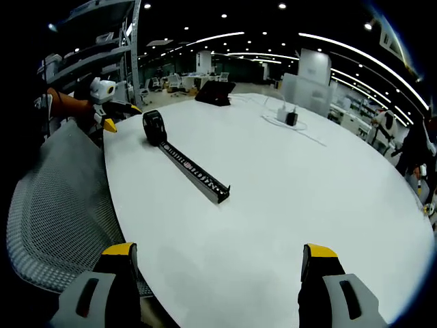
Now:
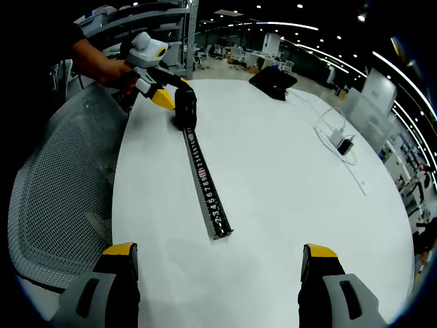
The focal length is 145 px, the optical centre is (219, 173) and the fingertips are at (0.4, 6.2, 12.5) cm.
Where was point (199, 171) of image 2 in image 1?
[184, 164]
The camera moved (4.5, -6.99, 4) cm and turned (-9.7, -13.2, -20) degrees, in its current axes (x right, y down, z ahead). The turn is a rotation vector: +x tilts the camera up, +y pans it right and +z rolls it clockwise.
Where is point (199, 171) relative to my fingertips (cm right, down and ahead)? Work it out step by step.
In image 1: (184, 164)
Lens distortion: small
Without the rotation = (184, 164) rotated by (9.7, 13.2, 20) degrees = (226, 134)
Shift in y = 134 - 171 = -37 px
Pixels from centre = 134 - 173 = -39 px
Depth = (focal length × move down - pixels from centre × move ahead) / shift = (145 × (-6.99) - (-39) × 4) / (-37) = (-1013.55 - (-156)) / (-37) = -857.55 / (-37) = 23.2 cm
Right of the camera = (x - centre x) × depth / focal length = (199 - 219) × 23.2 / 145 = -3.2 cm
Down from the camera = (y - centre y) × depth / focal length = (171 - 173) × 23.2 / 145 = -0.3 cm
Offset = (right, down, depth) - fingertips = (-3.2, -0.3, 23.2) - (0.4, 6.2, 12.5) = (-3.6, -6.5, 10.7) cm
Between the fingers? no
